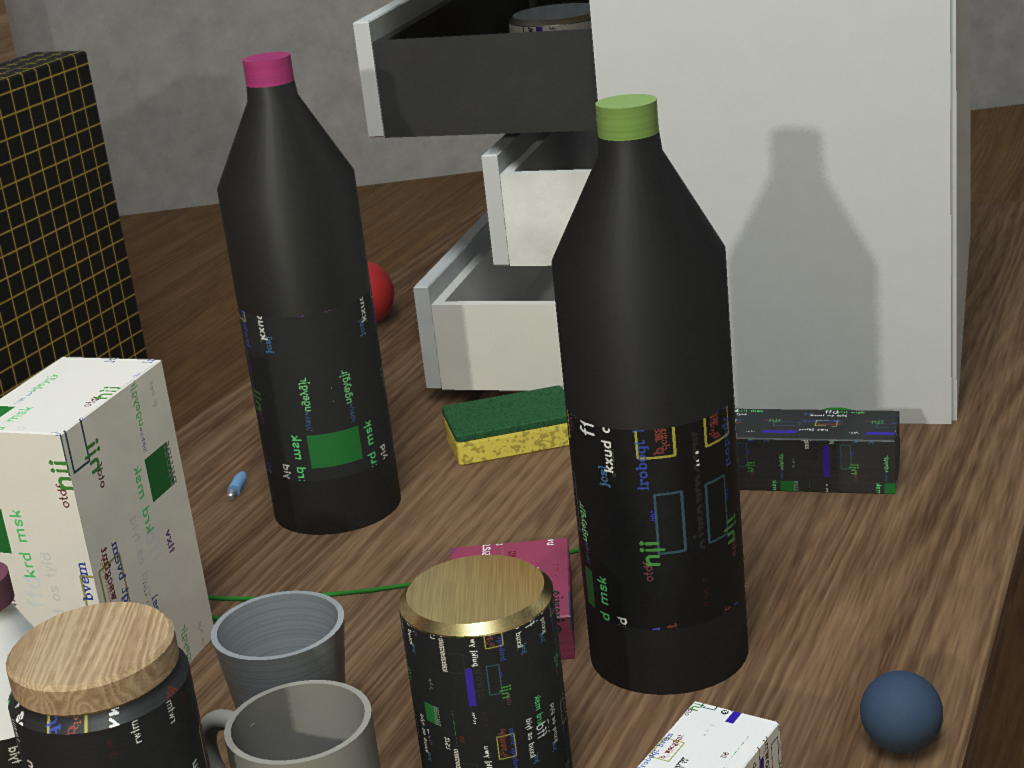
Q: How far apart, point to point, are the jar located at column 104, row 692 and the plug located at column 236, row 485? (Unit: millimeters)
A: 506 mm
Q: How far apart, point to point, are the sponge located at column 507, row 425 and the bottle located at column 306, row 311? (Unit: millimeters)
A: 199 mm
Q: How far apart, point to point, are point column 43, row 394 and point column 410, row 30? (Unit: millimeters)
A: 476 mm
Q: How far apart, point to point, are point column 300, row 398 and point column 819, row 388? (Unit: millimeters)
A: 373 mm
